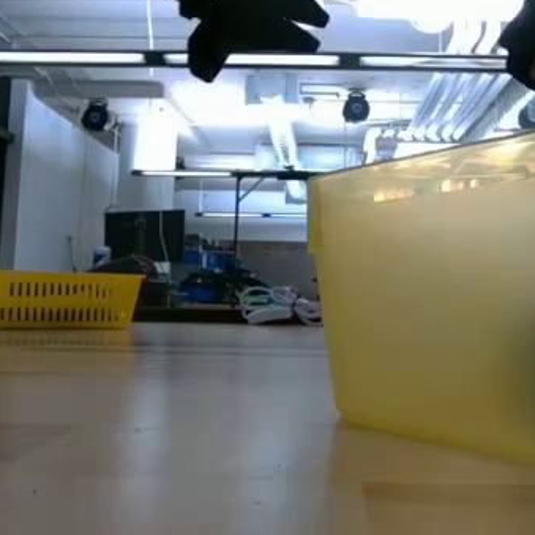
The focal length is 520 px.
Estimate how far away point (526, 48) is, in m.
0.41
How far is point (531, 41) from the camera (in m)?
0.41
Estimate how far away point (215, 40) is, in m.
0.42
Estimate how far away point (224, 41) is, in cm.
40.7
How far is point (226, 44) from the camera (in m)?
0.41
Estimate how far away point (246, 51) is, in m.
0.42
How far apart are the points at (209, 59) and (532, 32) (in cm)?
26.2
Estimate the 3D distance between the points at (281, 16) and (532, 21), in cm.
19.6
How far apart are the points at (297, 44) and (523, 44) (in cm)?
18.0
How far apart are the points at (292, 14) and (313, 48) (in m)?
0.04
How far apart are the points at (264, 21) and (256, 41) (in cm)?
2.1
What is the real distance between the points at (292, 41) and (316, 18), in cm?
3.4
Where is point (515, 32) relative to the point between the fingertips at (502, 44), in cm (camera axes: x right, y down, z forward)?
0.8, -0.8, -0.4
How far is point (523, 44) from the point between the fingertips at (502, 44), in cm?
1.7
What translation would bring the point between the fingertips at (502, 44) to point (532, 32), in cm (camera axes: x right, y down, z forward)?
2.1, -0.7, -0.8
